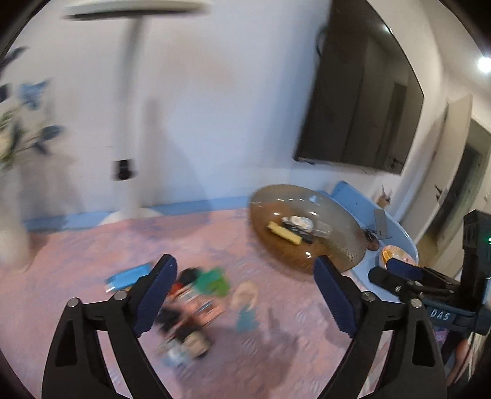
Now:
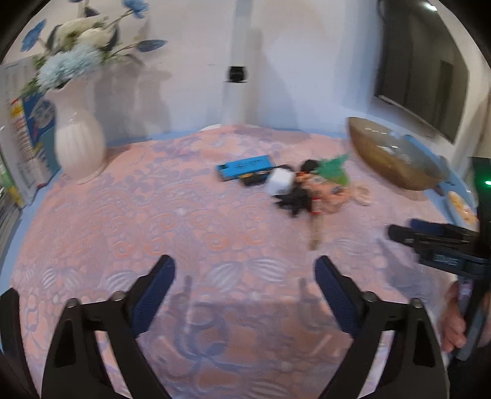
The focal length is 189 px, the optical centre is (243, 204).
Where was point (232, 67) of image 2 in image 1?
[120, 161]
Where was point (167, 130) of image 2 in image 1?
[81, 211]
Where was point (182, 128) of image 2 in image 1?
[92, 209]
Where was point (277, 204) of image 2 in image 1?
hidden
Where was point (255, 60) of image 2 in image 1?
[152, 138]
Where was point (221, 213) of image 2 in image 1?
hidden
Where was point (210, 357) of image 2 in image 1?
out of view
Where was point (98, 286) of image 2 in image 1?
out of view
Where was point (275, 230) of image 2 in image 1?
[146, 346]
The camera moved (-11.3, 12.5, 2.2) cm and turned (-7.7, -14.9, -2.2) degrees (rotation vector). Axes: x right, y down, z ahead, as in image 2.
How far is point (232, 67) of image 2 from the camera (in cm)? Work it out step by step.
Same point in image 1: (120, 161)
Lens distortion: too large to triangulate
Depth ~ 26.6 cm
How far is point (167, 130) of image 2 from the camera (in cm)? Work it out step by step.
Same point in image 1: (81, 211)
Lens distortion: too large to triangulate
Depth ~ 38.9 cm
